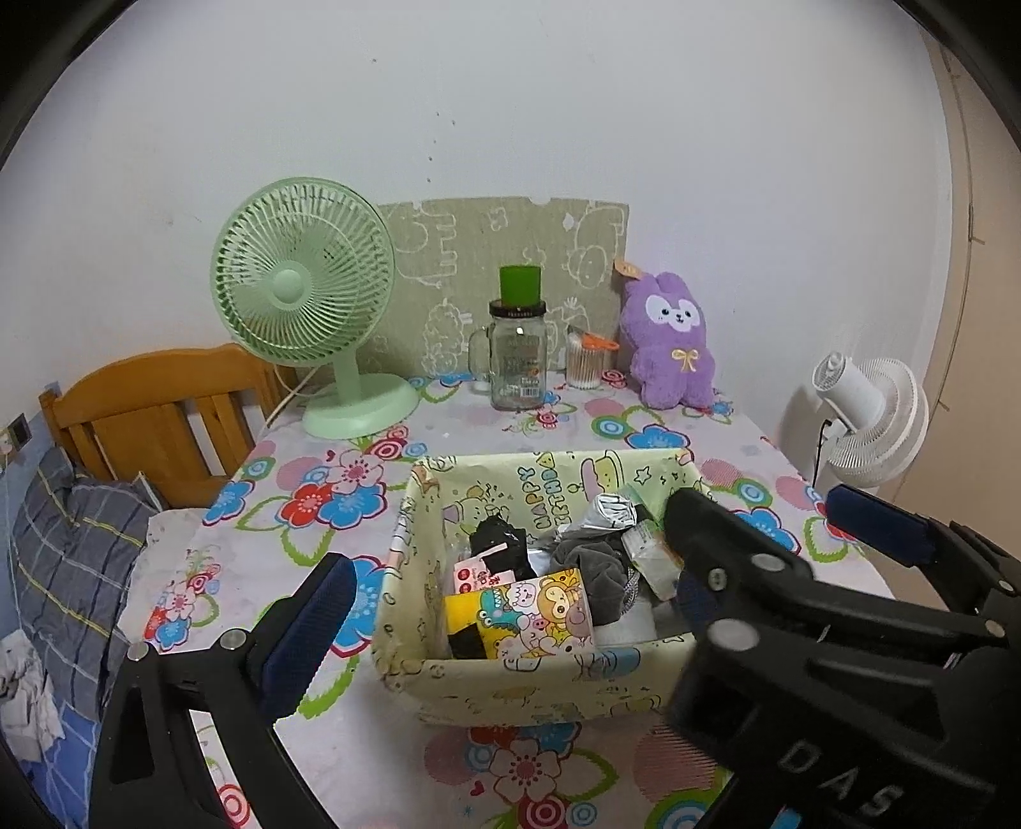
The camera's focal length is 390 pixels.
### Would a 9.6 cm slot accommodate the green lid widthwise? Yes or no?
Yes.

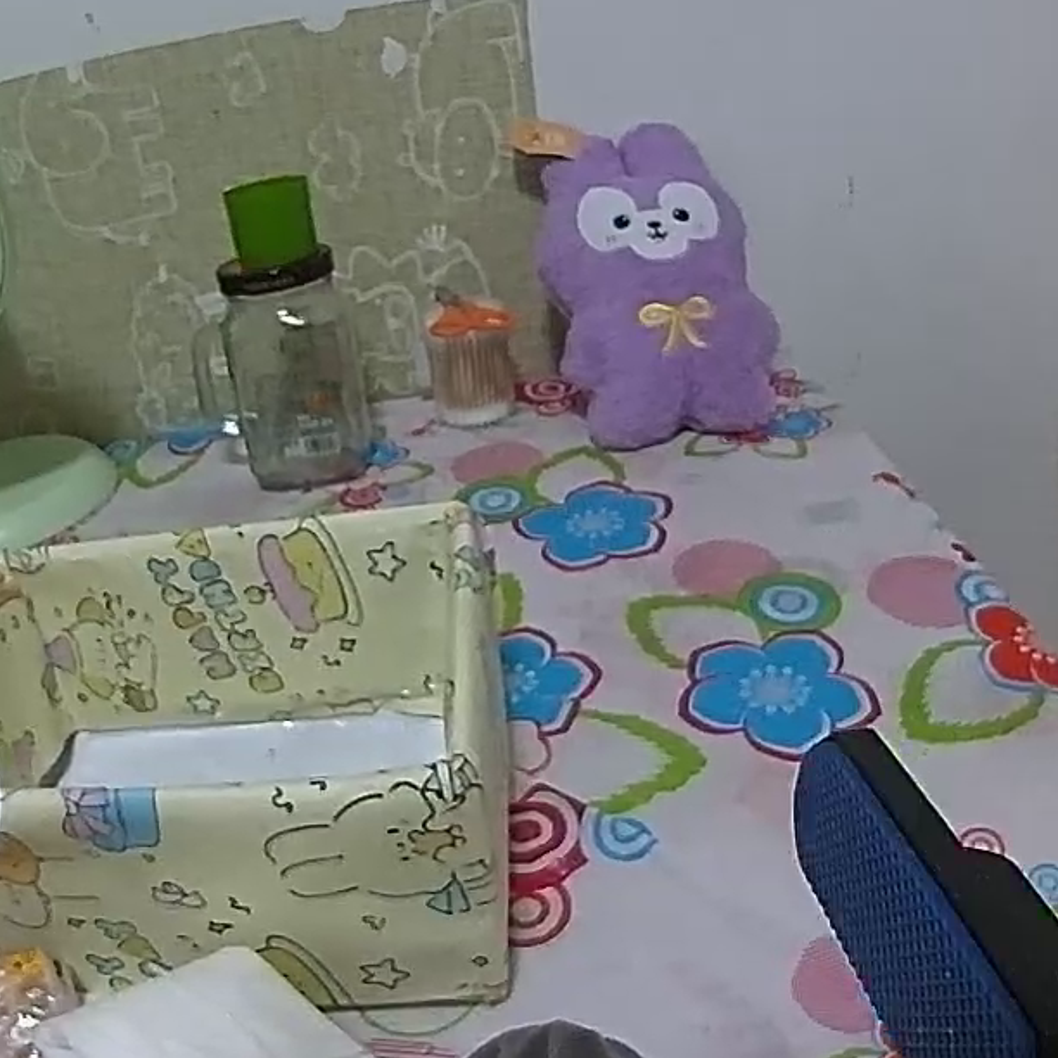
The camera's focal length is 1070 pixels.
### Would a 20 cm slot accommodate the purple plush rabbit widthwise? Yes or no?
Yes.

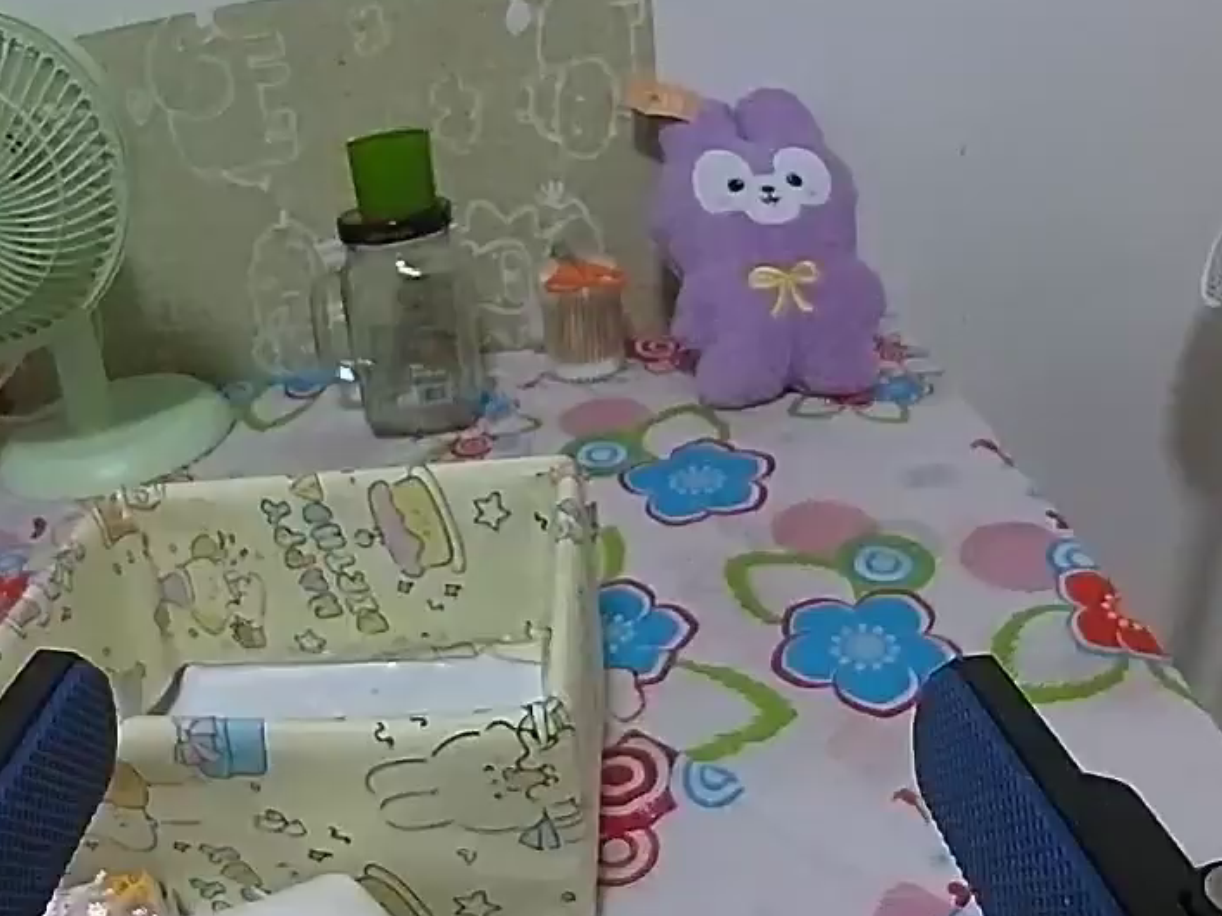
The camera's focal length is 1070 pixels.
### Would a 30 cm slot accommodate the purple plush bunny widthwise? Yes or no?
Yes.

